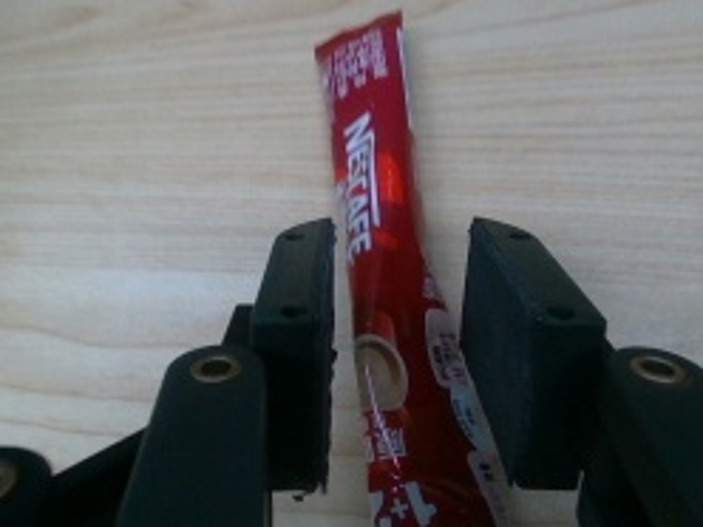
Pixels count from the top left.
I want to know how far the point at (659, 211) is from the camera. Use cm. approx. 13.6 cm
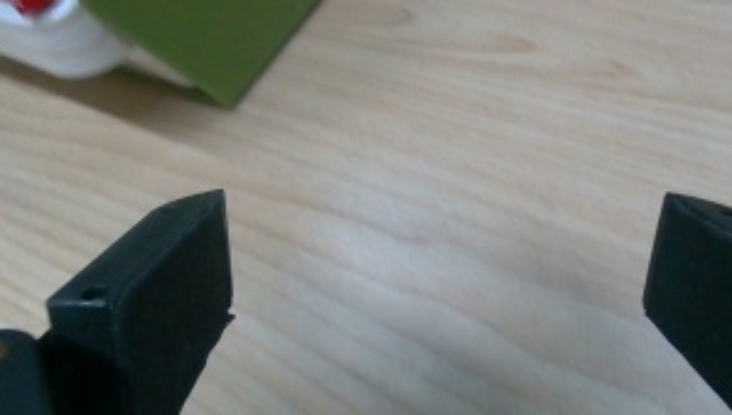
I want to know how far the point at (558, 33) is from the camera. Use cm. approx. 20.2 cm
